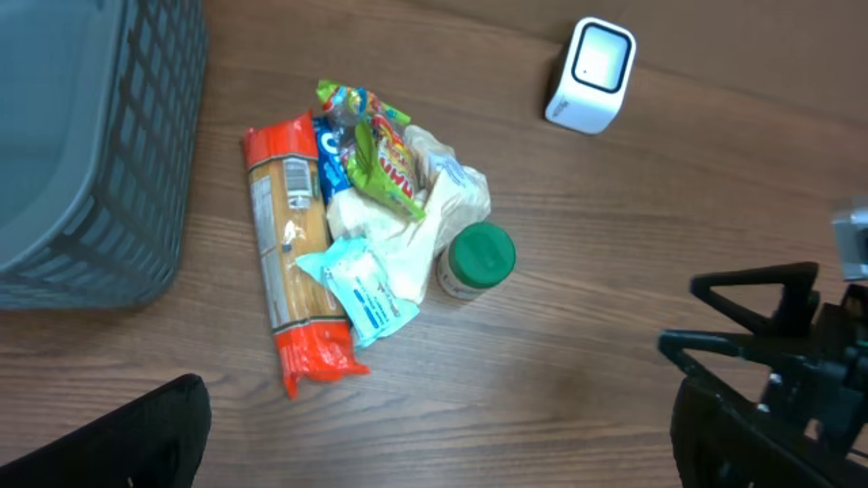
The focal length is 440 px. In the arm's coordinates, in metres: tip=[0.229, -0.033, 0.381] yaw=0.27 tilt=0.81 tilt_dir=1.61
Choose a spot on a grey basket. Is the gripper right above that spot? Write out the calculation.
Grey basket: at (95, 176)
Going straight down, the gripper lands at: (345, 395)
Error right in the picture ≈ -0.139 m
Error up in the picture ≈ 0.101 m
Picture right, in the arm's axes = (cos(yaw), sin(yaw)) = (cos(0.27), sin(0.27)) = (0.964, 0.267)
Picture up, in the arm's axes = (-sin(yaw), cos(yaw)) = (-0.267, 0.964)
Move = error right × picture right + error up × picture up = -0.139 × (0.964, 0.267) + 0.101 × (-0.267, 0.964) = (-0.161, 0.060) m
New position = tip + move = (0.229, -0.033) + (-0.161, 0.060) = (0.068, 0.027) m
Distance to move = √((-0.161)² + 0.060²) = 0.172 m
Lined up (within 0.02 m)? 0.172 ≥ 0.02, so no
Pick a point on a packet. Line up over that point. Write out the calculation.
Packet: at (345, 269)
Going straight down, the gripper lands at: (345, 395)
Error right in the picture ≈ -0.011 m
Error up in the picture ≈ 0.117 m
Picture right, in the arm's axes = (cos(yaw), sin(yaw)) = (cos(0.27), sin(0.27)) = (0.964, 0.267)
Picture up, in the arm's axes = (-sin(yaw), cos(yaw)) = (-0.267, 0.964)
Move = error right × picture right + error up × picture up = -0.011 × (0.964, 0.267) + 0.117 × (-0.267, 0.964) = (-0.042, 0.110) m
New position = tip + move = (0.229, -0.033) + (-0.042, 0.110) = (0.187, 0.077) m
Distance to move = √((-0.042)² + 0.110²) = 0.118 m
Lined up before the move (within 0.02 m)? 0.118 ≥ 0.02, so no
